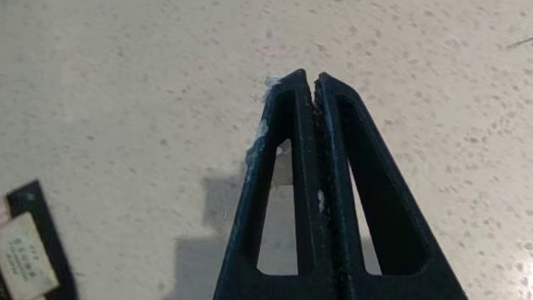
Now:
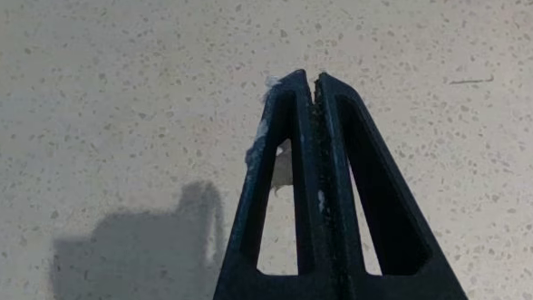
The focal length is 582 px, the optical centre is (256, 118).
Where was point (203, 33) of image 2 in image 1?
[243, 72]
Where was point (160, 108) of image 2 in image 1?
[225, 158]
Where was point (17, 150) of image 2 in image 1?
[111, 234]
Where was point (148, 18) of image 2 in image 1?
[187, 73]
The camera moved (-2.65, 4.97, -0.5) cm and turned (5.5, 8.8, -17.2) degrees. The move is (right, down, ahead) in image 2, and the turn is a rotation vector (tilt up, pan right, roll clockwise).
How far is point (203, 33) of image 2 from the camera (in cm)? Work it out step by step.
Match in image 1: (243, 72)
Lens distortion: small
Without the rotation = (243, 72) rotated by (-5.5, -8.8, 17.2) degrees = (160, 112)
Shift in y = 112 - 33 = 79 px
Pixels from centre = 112 - 118 = -6 px
Depth = (focal length * move down - pixels from centre * move ahead) / shift = (582 * 4.97 - (-6) * (-0.5)) / 79 = (2892.54 - 3) / 79 = 2889.54 / 79 = 36.6 cm
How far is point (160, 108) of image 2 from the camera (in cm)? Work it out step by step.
Match in image 1: (225, 158)
Lens distortion: small
Without the rotation = (225, 158) rotated by (-5.5, -8.8, 17.2) degrees = (115, 190)
Shift in y = 190 - 108 = 82 px
Pixels from centre = 190 - 118 = 72 px
Depth = (focal length * move down - pixels from centre * move ahead) / shift = (582 * 4.97 - 72 * (-0.5)) / 82 = (2892.54 - (-36)) / 82 = 2928.54 / 82 = 35.7 cm
